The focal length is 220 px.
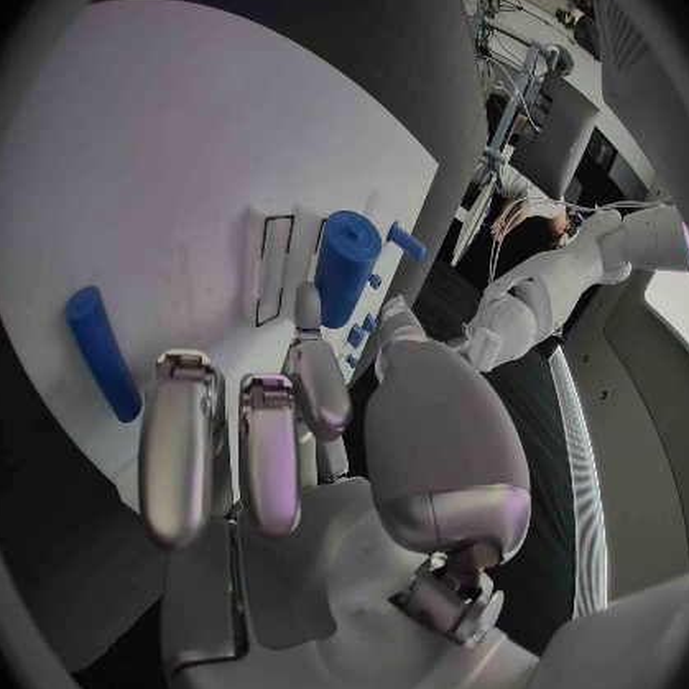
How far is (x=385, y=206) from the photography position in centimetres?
20.4

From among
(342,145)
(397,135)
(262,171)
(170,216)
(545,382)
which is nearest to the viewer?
(170,216)

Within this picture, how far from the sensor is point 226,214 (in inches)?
3.44

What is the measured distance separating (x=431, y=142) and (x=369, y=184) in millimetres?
137

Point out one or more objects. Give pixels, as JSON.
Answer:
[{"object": "thick blue cylinder", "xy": [347, 258]}, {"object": "slim blue rod", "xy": [102, 352]}]

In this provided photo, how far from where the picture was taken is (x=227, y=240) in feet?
0.314

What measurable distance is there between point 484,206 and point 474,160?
1.117 m

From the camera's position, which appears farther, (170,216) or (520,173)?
(520,173)

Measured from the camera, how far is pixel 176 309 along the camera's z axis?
0.289 ft

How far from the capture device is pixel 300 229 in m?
0.116

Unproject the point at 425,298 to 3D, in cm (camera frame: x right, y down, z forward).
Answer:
(63.2, -29.3, 165.7)

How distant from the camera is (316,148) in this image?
10.8cm

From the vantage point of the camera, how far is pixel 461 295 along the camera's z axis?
192.7 cm

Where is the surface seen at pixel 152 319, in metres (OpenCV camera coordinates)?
(-0.087, -0.010, 0.078)

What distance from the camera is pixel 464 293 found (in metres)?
1.973

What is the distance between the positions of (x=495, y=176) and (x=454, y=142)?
3.921ft

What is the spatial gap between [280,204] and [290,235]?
15 millimetres

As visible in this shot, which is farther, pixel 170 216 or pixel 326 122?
pixel 326 122
